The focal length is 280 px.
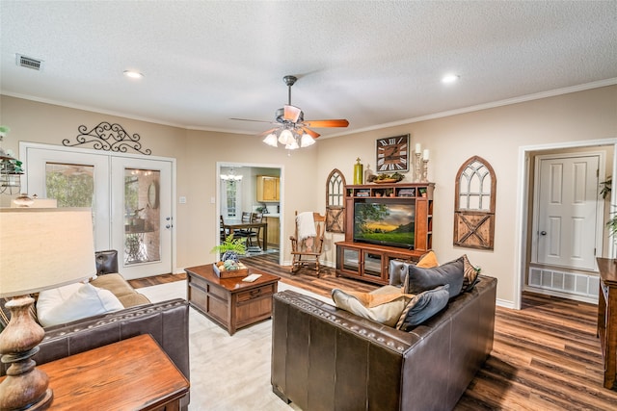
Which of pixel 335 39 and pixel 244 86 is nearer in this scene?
pixel 335 39

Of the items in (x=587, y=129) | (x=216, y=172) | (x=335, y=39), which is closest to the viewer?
(x=335, y=39)

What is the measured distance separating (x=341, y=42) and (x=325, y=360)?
233 centimetres

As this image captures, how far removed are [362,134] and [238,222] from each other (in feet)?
16.6

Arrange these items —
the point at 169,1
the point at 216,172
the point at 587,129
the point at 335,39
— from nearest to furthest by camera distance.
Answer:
the point at 169,1 → the point at 335,39 → the point at 587,129 → the point at 216,172

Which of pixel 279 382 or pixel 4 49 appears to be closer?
pixel 279 382

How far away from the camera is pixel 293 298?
182 centimetres

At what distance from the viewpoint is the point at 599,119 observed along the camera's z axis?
3.05 metres

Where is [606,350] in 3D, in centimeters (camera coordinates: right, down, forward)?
(224, 109, 210)

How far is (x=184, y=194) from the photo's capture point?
507cm

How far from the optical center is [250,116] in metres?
4.49

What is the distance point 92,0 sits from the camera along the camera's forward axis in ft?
6.02

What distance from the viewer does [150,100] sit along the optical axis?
3.78m

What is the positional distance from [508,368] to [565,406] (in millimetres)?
433

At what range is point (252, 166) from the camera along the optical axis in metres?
5.51

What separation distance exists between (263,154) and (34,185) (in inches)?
135

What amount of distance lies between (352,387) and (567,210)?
4.45m

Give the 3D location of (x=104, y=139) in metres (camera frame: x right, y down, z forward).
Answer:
(-3.13, -1.02, 4.29)

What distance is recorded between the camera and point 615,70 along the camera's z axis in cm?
275

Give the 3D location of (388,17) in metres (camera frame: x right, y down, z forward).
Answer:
(0.57, -1.33, 1.98)

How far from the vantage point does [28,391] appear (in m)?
0.93

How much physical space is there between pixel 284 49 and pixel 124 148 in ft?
11.4

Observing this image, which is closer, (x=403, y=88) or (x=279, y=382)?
(x=279, y=382)
